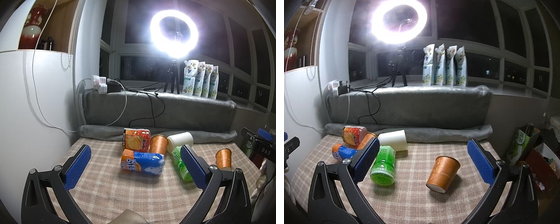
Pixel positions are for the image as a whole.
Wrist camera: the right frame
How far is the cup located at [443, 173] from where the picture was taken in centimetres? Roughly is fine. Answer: Roughly 21 cm
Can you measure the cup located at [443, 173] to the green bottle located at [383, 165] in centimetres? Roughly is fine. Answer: Roughly 15 cm
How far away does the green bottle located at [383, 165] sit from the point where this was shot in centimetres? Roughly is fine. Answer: Roughly 23 cm
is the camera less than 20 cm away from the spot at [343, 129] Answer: No
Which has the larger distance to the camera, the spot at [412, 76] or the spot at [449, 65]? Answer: The spot at [412, 76]
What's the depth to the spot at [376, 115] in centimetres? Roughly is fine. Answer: Roughly 43 cm
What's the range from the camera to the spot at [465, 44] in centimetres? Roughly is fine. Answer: Roughly 96 cm
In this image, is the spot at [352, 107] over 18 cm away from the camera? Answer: Yes
